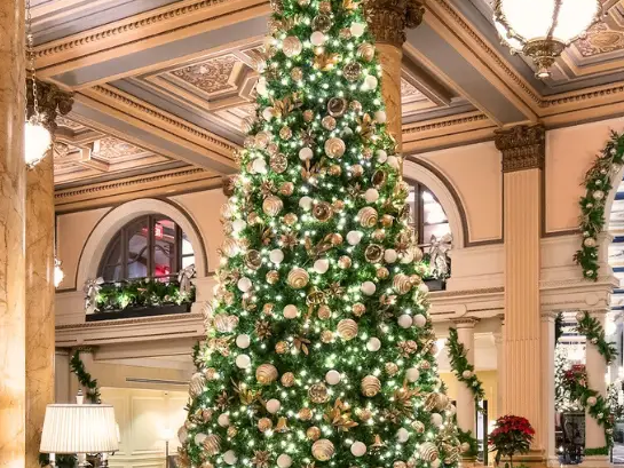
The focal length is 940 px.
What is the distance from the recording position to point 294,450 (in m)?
5.31

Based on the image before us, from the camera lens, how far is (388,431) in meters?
5.37

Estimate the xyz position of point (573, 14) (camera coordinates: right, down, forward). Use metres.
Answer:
(1.40, -1.18, 4.99)

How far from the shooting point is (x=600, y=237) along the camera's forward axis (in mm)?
11555

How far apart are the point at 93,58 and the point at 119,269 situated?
665 centimetres

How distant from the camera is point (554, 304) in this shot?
11.8 meters

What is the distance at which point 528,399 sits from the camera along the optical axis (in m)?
11.7

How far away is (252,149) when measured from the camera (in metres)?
5.78

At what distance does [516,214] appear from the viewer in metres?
12.1

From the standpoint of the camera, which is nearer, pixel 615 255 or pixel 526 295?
pixel 526 295

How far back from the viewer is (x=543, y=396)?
38.3 ft

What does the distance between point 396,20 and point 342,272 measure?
3.82m

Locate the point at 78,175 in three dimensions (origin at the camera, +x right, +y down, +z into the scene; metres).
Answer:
(-3.82, -0.94, 16.51)

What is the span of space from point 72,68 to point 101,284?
6476mm

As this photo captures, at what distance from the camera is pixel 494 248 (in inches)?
491

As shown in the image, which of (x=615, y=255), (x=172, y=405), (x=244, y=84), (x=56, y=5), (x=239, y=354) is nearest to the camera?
(x=239, y=354)

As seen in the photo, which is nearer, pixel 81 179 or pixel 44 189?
pixel 44 189

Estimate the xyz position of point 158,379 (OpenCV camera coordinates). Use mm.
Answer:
(-2963, 2866, 18936)

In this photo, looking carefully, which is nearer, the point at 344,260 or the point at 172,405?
the point at 344,260

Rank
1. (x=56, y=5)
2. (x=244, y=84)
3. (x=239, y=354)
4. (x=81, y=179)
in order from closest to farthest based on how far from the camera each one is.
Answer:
1. (x=239, y=354)
2. (x=56, y=5)
3. (x=244, y=84)
4. (x=81, y=179)

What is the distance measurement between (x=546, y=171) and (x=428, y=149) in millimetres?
1846

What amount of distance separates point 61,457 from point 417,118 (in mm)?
6235

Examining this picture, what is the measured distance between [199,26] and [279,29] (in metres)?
4.10
